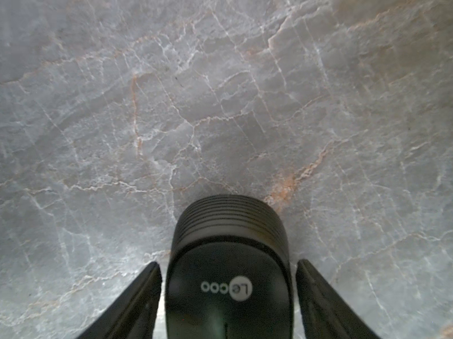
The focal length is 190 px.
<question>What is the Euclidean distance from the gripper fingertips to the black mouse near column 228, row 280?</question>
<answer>The gap from the gripper tips to the black mouse near column 228, row 280 is around 2.0 centimetres.</answer>
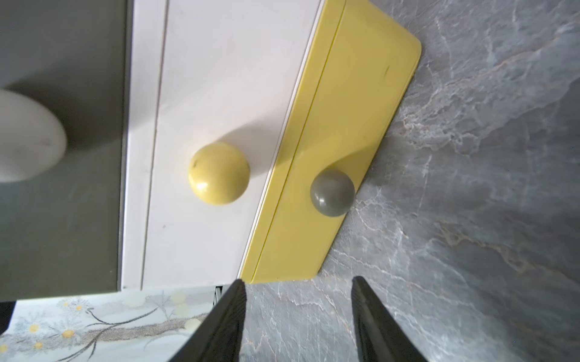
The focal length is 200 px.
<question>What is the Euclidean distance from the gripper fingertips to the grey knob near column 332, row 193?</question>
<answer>The gap from the gripper tips to the grey knob near column 332, row 193 is around 5.4 centimetres.</answer>
